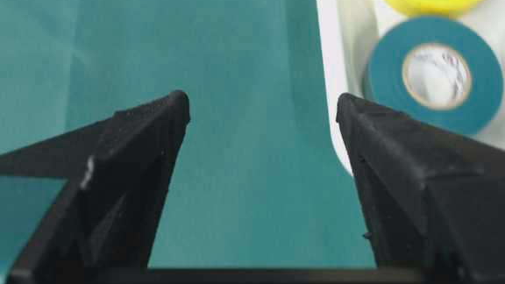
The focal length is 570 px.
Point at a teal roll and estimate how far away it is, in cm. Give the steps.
Location: (431, 75)
Endpoints: (375, 47), (502, 95)
Span in pixels = √((502 − 375)² + (95 − 47)²) = 136 px
Real span ≈ 7.1 cm
Distance = focal length × real span ÷ span in pixels = 570 × 7.1 ÷ 136 = 29.8 cm
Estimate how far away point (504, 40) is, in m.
0.33
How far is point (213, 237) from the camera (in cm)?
28.2
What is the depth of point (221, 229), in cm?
28.4
